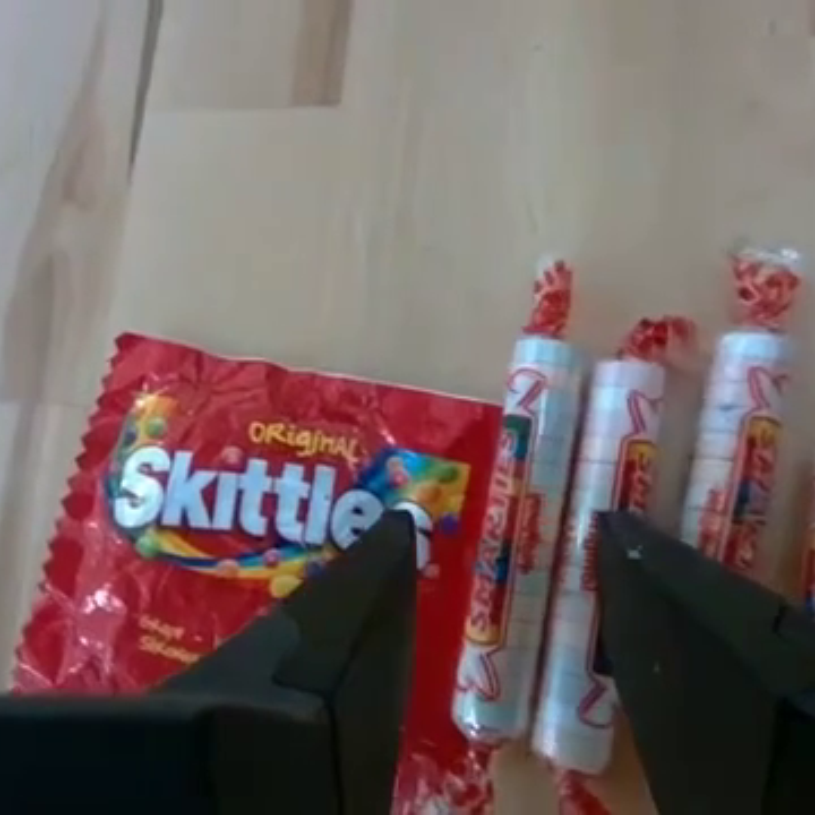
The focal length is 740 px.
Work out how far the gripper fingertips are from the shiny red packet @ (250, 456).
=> 4.8 cm
